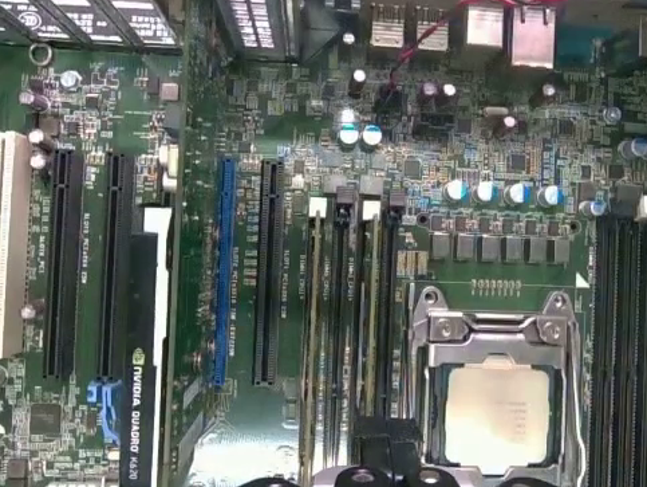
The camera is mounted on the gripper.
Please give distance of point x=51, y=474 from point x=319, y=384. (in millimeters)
113

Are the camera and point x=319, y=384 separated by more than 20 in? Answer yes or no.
No.

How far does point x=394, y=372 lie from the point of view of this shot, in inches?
8.6

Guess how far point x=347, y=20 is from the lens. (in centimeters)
20.9

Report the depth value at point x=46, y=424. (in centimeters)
21.7

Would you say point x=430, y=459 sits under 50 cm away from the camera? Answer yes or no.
Yes.

